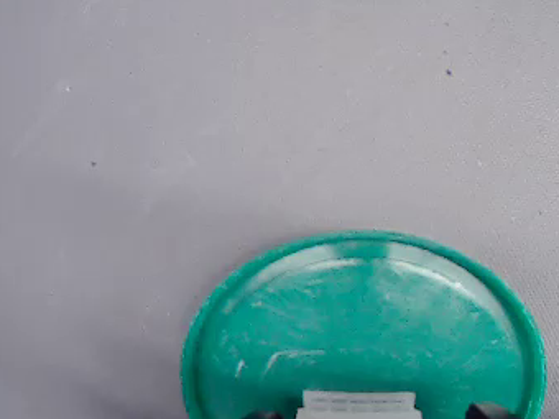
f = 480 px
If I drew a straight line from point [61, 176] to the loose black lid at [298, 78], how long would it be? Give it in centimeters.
I can't answer that: there isn't a loose black lid in the photo.
